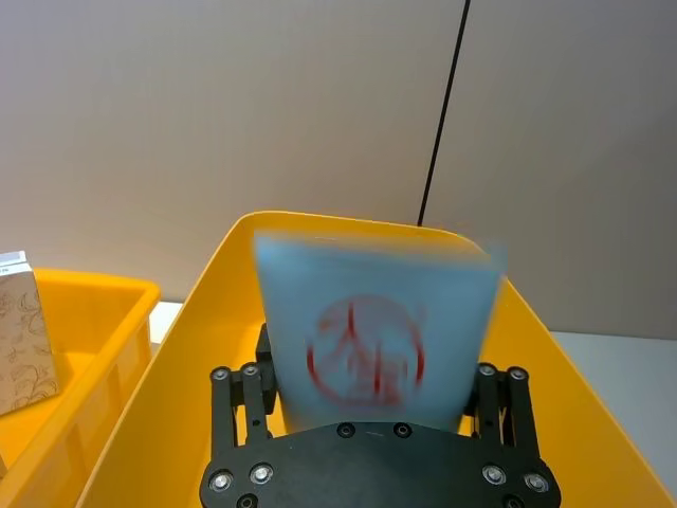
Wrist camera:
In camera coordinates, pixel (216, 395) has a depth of 0.140 metres.
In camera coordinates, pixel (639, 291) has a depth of 0.446 metres.
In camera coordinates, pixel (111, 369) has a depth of 0.251 metres.
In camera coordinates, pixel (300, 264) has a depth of 0.133 metres.
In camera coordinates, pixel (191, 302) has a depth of 0.229 metres.
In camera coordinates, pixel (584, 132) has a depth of 0.368 metres.
